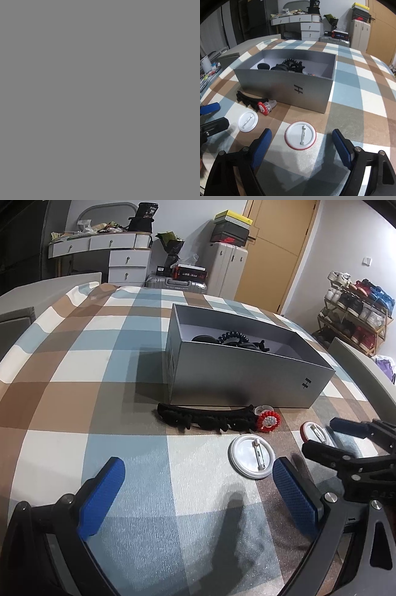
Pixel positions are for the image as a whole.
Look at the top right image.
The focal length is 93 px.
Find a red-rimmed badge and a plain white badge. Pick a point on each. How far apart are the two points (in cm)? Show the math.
Red-rimmed badge: pixel (301, 135), depth ≈ 12.1 cm
Plain white badge: pixel (248, 121), depth ≈ 13.4 cm
Gap across the image ≈ 9.0 cm
Depth gap = 13.4 − 12.1 = 1.3 cm
Distance = √(gap across the image² + depth gap²) = √(9.0² + 1.3²) = 9.1 cm
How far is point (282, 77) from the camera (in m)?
0.115
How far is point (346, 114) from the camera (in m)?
0.141
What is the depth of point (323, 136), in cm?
12.1
